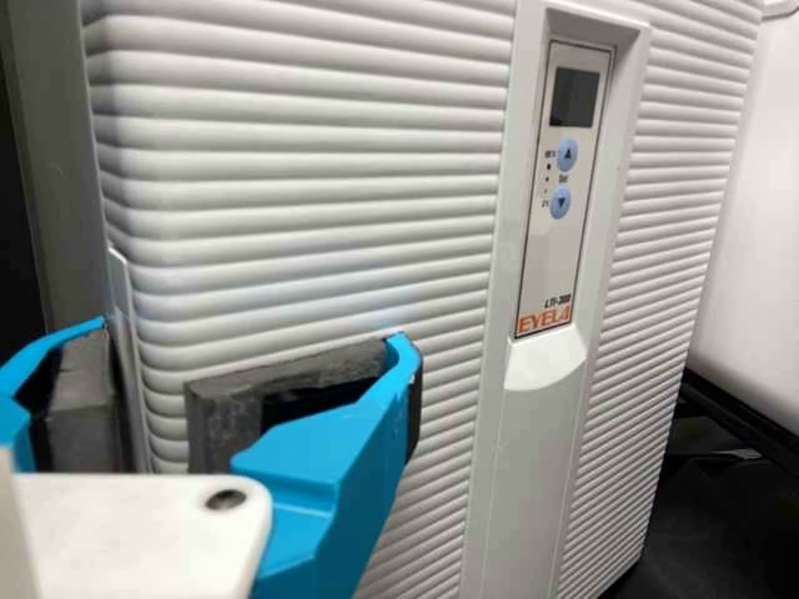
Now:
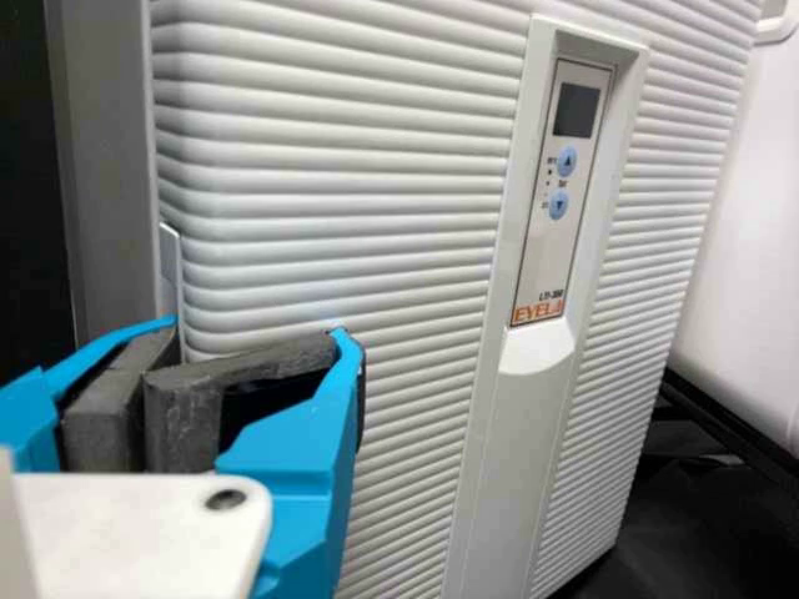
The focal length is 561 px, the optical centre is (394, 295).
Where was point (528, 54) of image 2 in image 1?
[517, 36]
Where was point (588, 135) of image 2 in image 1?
[589, 124]
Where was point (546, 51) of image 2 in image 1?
[537, 33]
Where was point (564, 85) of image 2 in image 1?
[560, 69]
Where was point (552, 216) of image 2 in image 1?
[554, 215]
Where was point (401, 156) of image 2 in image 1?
[380, 158]
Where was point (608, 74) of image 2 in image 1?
[607, 55]
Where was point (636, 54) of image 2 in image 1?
[636, 32]
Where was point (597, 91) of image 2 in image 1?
[596, 75]
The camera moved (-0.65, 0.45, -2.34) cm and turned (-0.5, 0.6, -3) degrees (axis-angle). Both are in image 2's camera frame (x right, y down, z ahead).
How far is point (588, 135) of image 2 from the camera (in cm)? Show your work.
Same point in image 1: (589, 124)
Lens distortion: small
Without the rotation = (589, 124) rotated by (0.5, -0.6, 3) degrees = (592, 130)
Disparity in y = 130 − 135 = -5 px, too small to triangulate
Depth by eye ≈ 26.5 cm
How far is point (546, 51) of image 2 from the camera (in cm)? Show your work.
Same point in image 1: (537, 33)
Lens distortion: small
Without the rotation = (537, 33) rotated by (0.5, -0.6, 3) degrees = (545, 35)
Disparity in y = 35 − 51 = -16 px
Pixels from centre = 35 − 295 = -260 px
Depth = (focal length × move down − pixels from centre × move ahead) ÷ disparity = (561 × 0.45 − (-260) × (-2.34)) ÷ (-16) = (252.45 − 608.4) ÷ (-16) = -355.95 ÷ (-16) = 22.2 cm
